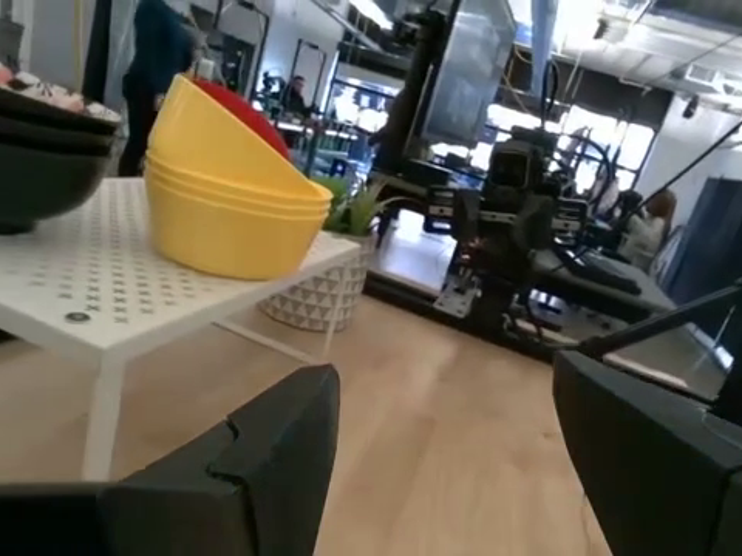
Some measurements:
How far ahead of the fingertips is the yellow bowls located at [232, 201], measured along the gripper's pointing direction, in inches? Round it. Approx. 7 in
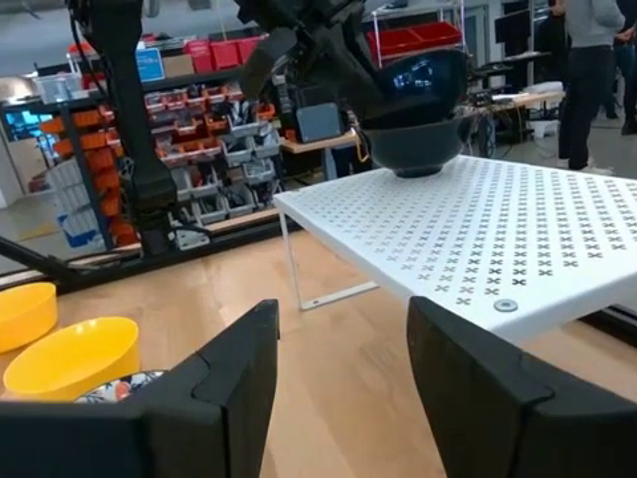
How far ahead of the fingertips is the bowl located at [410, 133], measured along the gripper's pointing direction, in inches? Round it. Approx. 12 in
